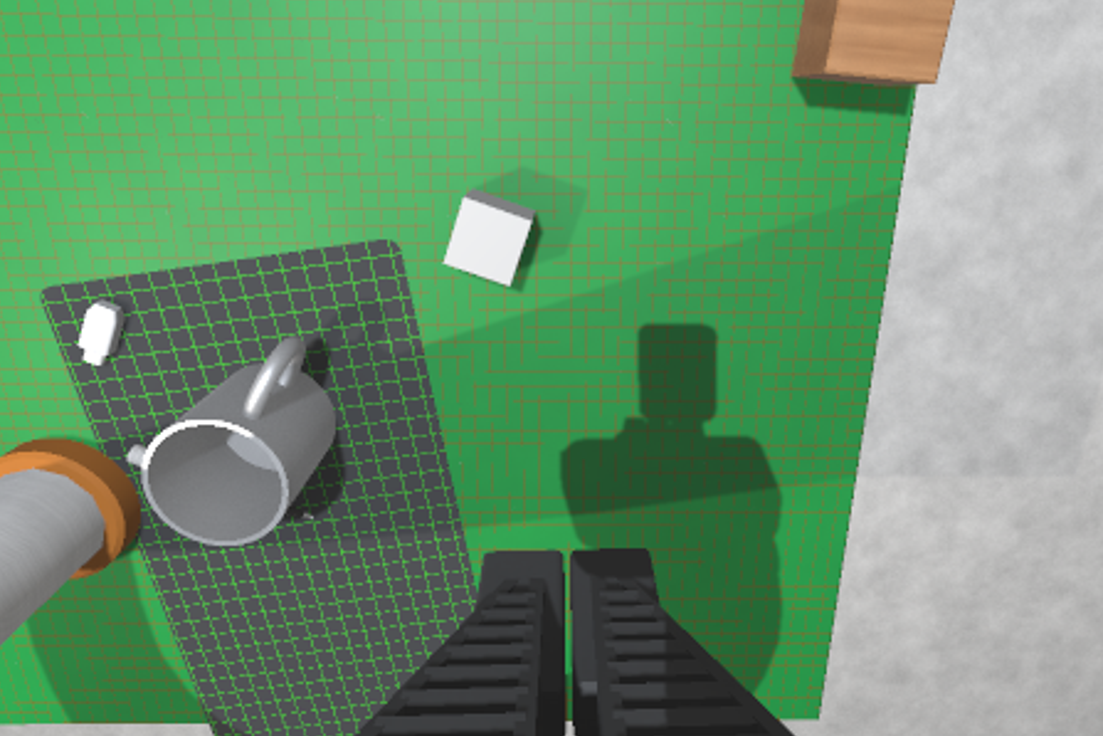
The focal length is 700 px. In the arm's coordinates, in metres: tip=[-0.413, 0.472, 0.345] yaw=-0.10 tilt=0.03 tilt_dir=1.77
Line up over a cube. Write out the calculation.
Cube: pixel (489, 235)
Going straight down, the gripper lands at: (566, 209)
Gap right in the image ≈ -0.040 m
Gap up in the image ≈ -0.007 m
Image right, in the arm's axes = (cos(yaw), sin(yaw)) = (cos(-0.10), sin(-0.10)) = (0.995, -0.100)
Image up, in the arm's axes = (-sin(yaw), cos(yaw)) = (0.100, 0.995)
Move = gap right × image right + gap up × image up = -0.040 × (0.995, -0.100) + (-0.007) × (0.100, 0.995) = (-0.041, -0.003) m
New position = tip + move = (-0.413, 0.472) + (-0.041, -0.003) = (-0.454, 0.469) m
Length of the move = √((-0.041)² + (-0.003)²) = 0.041 m
Lined up before moving (within 0.02 m)? 0.041 ≥ 0.02, so no
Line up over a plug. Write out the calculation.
Plug: pixel (102, 332)
Going straight down, the gripper lands at: (566, 209)
Gap right in the image ≈ -0.263 m
Gap up in the image ≈ -0.064 m
Image right, in the arm's axes = (cos(yaw), sin(yaw)) = (cos(-0.10), sin(-0.10)) = (0.995, -0.100)
Image up, in the arm's axes = (-sin(yaw), cos(yaw)) = (0.100, 0.995)
Move = gap right × image right + gap up × image up = -0.263 × (0.995, -0.100) + (-0.064) × (0.100, 0.995) = (-0.268, -0.037) m
New position = tip + move = (-0.413, 0.472) + (-0.268, -0.037) = (-0.681, 0.435) m
Length of the move = √((-0.268)² + (-0.037)²) = 0.271 m
Lined up before moving (within 0.02 m)? 0.271 ≥ 0.02, so no
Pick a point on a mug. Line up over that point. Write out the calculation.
Mug: pixel (228, 468)
Going straight down, the gripper lands at: (566, 209)
Gap right in the image ≈ -0.202 m
Gap up in the image ≈ -0.146 m
Image right, in the arm's axes = (cos(yaw), sin(yaw)) = (cos(-0.10), sin(-0.10)) = (0.995, -0.100)
Image up, in the arm's axes = (-sin(yaw), cos(yaw)) = (0.100, 0.995)
Move = gap right × image right + gap up × image up = -0.202 × (0.995, -0.100) + (-0.146) × (0.100, 0.995) = (-0.216, -0.125) m
New position = tip + move = (-0.413, 0.472) + (-0.216, -0.125) = (-0.629, 0.347) m
Length of the move = √((-0.216)² + (-0.125)²) = 0.250 m
Lined up before moving (within 0.02 m)? 0.250 ≥ 0.02, so no
